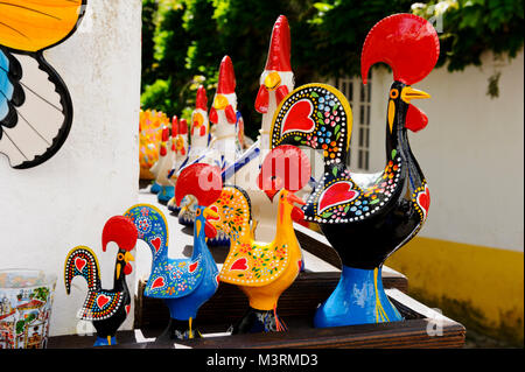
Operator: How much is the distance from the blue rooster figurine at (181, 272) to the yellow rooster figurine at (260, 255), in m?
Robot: About 0.067 meters
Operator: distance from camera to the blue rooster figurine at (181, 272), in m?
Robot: About 0.609 meters
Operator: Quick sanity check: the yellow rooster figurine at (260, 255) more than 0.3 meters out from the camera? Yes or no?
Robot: Yes
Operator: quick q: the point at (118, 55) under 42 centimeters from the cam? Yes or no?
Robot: No
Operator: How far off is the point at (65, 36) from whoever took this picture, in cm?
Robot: About 61.6 centimeters
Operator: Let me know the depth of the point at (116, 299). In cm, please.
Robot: About 59.7 centimeters
